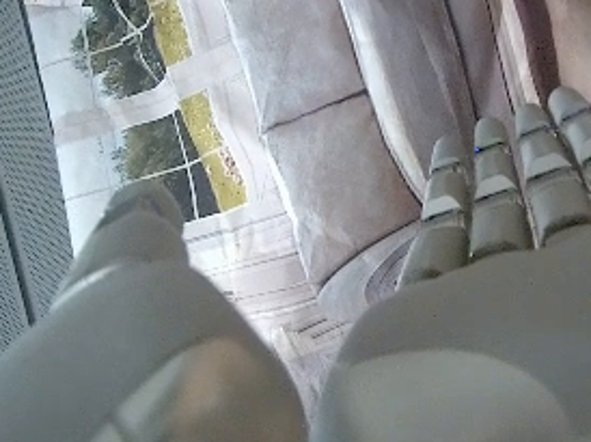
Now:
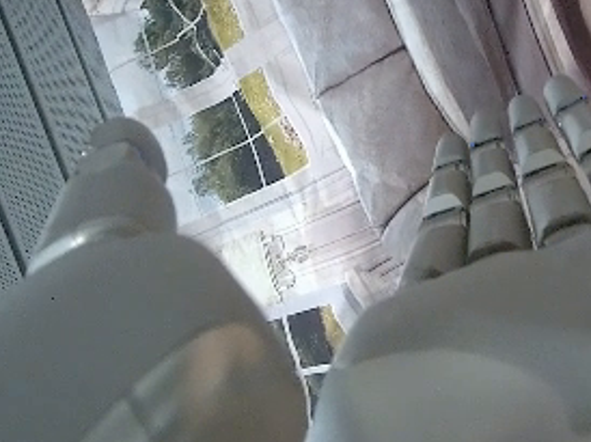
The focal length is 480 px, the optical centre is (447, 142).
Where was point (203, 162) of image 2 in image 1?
[132, 182]
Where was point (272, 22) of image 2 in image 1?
[224, 44]
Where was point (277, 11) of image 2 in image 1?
[231, 33]
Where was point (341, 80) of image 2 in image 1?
[293, 118]
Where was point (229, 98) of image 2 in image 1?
[169, 116]
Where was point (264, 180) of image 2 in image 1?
[196, 211]
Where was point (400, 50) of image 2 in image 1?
[360, 94]
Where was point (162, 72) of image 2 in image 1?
[99, 77]
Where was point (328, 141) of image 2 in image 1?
[271, 181]
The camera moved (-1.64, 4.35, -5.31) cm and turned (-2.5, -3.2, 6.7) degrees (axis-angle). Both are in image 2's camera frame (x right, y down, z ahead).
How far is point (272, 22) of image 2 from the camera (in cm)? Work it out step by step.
In image 1: (224, 44)
Lens distortion: small, but non-square pixels can throw off triangulation
Estimated depth ≈ 66.4 cm
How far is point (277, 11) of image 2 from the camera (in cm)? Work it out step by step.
In image 1: (231, 33)
Lens distortion: small, but non-square pixels can throw off triangulation
Estimated depth ≈ 66.0 cm
